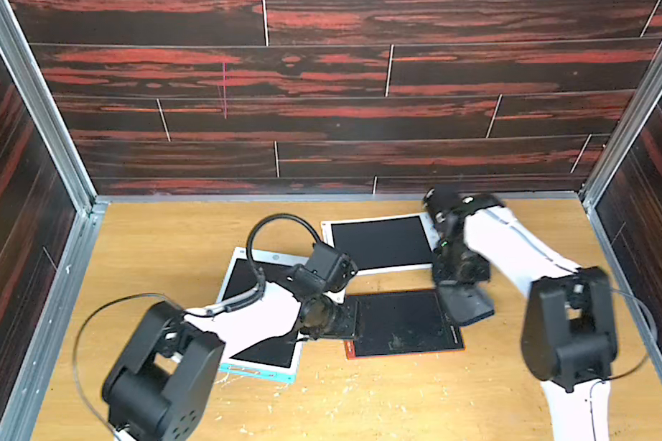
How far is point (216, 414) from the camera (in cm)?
90.8
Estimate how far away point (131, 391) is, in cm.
53.2
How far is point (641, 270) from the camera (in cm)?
107.4
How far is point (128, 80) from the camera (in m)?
1.009
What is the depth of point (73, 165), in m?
1.154
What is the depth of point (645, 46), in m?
0.965
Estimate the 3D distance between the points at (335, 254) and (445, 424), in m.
0.369
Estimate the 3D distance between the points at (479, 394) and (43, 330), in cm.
85.7
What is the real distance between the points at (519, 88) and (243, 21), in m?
0.541
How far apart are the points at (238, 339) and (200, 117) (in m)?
0.615
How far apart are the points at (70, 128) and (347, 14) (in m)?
0.625
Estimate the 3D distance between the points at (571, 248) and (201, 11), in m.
0.880
